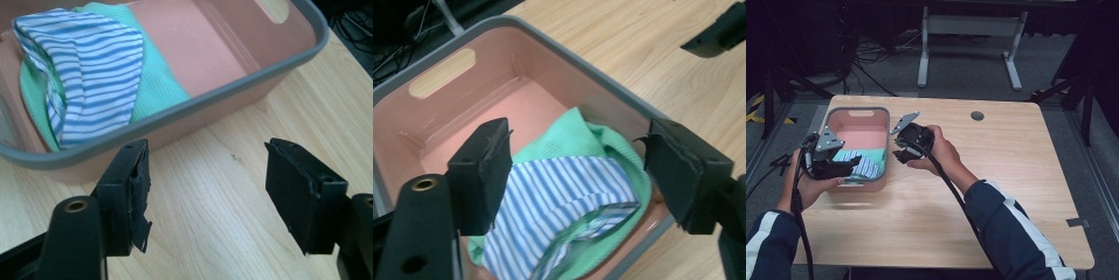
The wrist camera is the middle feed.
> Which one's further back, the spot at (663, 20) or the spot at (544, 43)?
the spot at (663, 20)
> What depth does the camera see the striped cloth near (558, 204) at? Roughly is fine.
9 inches
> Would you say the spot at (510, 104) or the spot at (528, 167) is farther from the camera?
the spot at (510, 104)
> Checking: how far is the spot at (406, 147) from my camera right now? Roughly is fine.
11 inches
